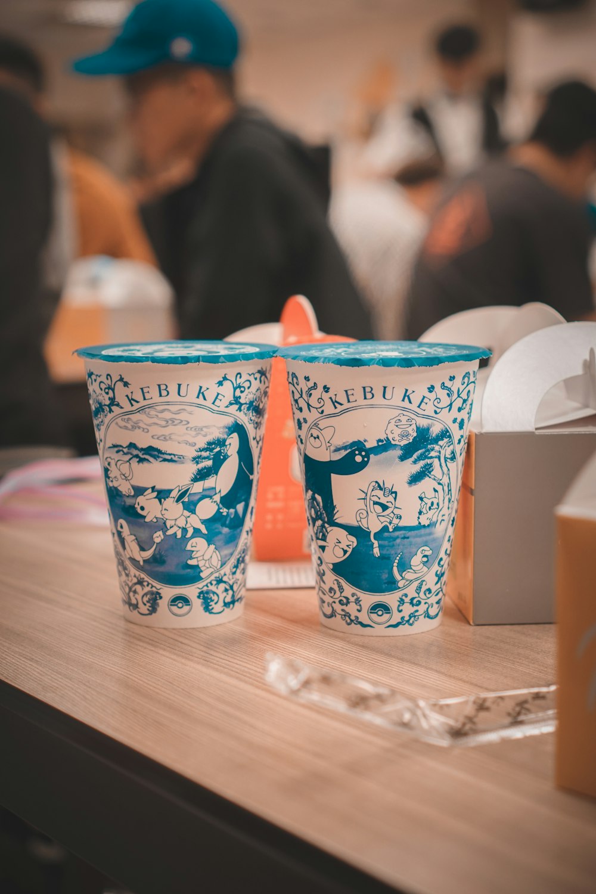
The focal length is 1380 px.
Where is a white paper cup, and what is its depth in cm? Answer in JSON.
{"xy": [381, 475], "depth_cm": 68.8}
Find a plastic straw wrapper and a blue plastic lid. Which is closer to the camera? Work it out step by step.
Plastic straw wrapper: pixel (418, 711), depth ≈ 62.3 cm
Blue plastic lid: pixel (383, 352), depth ≈ 70.8 cm
Depths: 62.3 < 70.8
Closer: plastic straw wrapper
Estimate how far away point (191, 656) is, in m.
0.693
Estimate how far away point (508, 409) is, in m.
0.728
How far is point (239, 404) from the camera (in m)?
0.707
